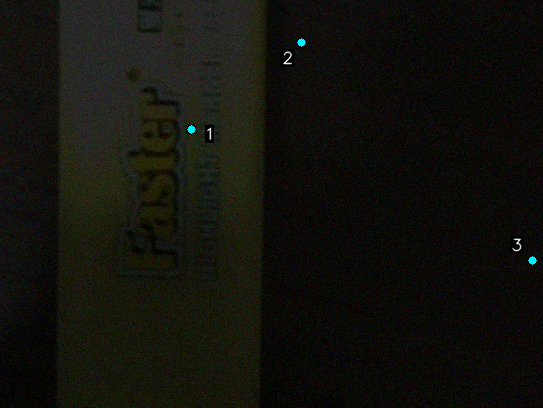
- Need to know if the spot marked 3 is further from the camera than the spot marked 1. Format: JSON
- {"result": true}
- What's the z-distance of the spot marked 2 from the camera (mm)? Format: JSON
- {"result_mm": 105}
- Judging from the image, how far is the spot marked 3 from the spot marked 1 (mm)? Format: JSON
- {"result_mm": 53}
